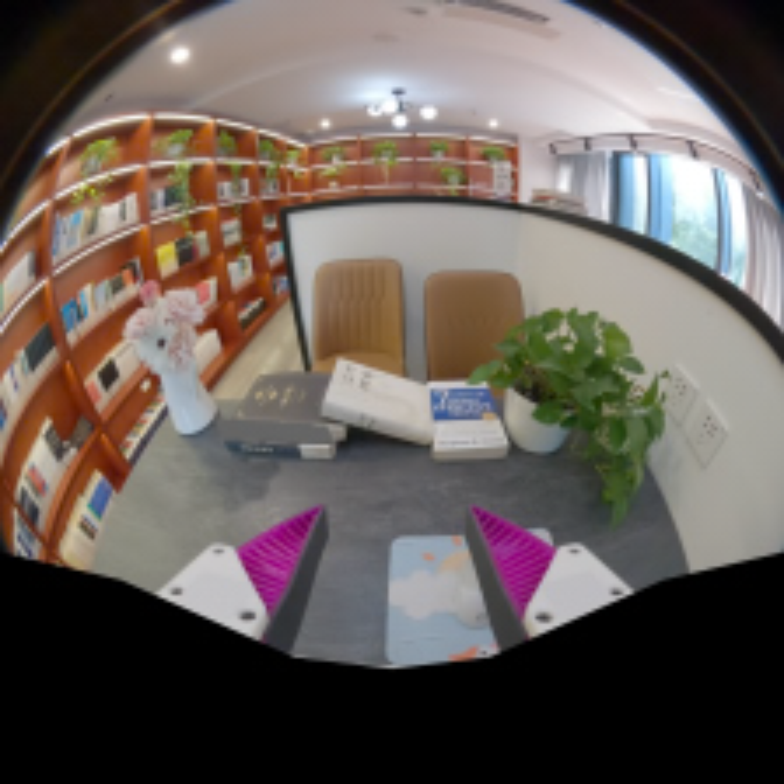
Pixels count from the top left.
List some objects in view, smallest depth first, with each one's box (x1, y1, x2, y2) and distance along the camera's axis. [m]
1. green potted plant: [469, 308, 668, 525]; 0.337 m
2. white flower vase: [504, 388, 570, 455]; 0.522 m
3. white book: [322, 357, 434, 444]; 0.568 m
4. blue and white book: [427, 382, 511, 462]; 0.576 m
5. white flower vase: [161, 364, 217, 434]; 0.592 m
6. dark gray book: [234, 371, 346, 441]; 0.606 m
7. brown leather chair: [424, 270, 525, 382]; 1.078 m
8. brown leather chair: [312, 259, 406, 378]; 1.345 m
9. green potted plant: [371, 140, 399, 182]; 3.396 m
10. green potted plant: [322, 144, 346, 164]; 3.450 m
11. green potted plant: [438, 164, 466, 196]; 3.598 m

